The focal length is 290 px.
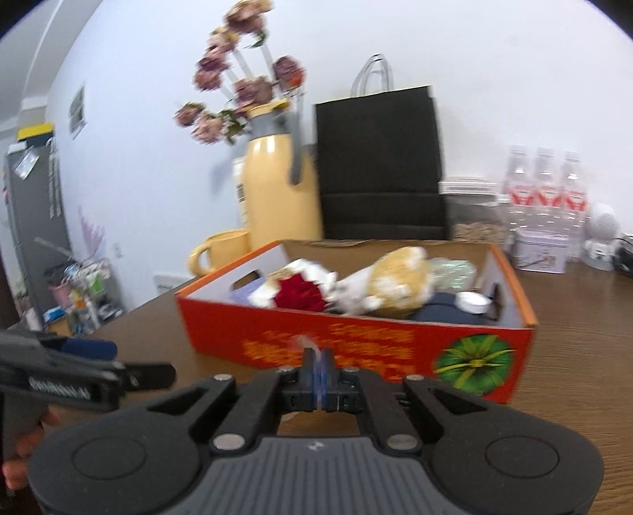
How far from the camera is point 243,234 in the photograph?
55.3 centimetres

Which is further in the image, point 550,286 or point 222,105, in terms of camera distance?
point 222,105

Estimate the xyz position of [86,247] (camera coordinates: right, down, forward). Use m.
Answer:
(-1.735, -0.288, 1.689)

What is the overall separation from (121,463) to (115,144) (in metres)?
1.621

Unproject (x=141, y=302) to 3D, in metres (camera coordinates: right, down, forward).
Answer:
(-0.985, 0.095, 1.436)

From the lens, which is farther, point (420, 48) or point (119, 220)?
point (119, 220)

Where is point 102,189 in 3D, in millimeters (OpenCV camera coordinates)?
(-1241, -552, 1296)

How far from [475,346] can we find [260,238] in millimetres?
425

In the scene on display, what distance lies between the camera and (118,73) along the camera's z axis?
930 millimetres

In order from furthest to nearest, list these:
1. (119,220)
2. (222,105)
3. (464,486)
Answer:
(119,220)
(222,105)
(464,486)

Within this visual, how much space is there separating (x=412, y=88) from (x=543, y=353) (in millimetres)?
469

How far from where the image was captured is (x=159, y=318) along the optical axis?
0.419 m

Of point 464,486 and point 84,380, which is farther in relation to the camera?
point 84,380

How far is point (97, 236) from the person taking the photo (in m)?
1.503

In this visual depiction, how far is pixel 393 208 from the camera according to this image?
0.537 meters

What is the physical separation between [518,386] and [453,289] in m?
0.148

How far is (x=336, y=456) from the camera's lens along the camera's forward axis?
51mm

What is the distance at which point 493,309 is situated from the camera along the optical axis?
0.275 meters

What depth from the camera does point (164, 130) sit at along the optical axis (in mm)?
902

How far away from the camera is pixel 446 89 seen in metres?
0.481

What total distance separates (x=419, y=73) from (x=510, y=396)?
63.6cm

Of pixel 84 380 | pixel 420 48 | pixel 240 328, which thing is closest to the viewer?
pixel 84 380

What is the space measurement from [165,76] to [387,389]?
4.140 feet
